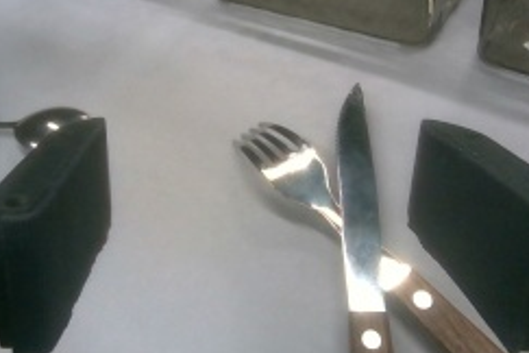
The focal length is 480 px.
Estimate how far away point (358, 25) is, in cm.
26.0
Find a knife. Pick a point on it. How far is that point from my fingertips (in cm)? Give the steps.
Where the fingertips would meet: pixel (254, 143), depth ~ 11.2 cm
Knife: pixel (368, 327), depth ~ 15.6 cm
Forward = object depth - fingertip depth = 15.6 - 11.2 = 4.4 cm
Right of the fingertips ~ 4.1 cm
Down from the fingertips ~ 6.3 cm
Distance = sqrt(forward**2 + right**2 + down**2) = sqrt(4.4**2 + 4.1**2 + 6.3**2) = 8.7 cm
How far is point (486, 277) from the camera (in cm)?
7.9
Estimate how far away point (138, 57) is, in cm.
31.3
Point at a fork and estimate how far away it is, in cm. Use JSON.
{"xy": [284, 155], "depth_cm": 21.1}
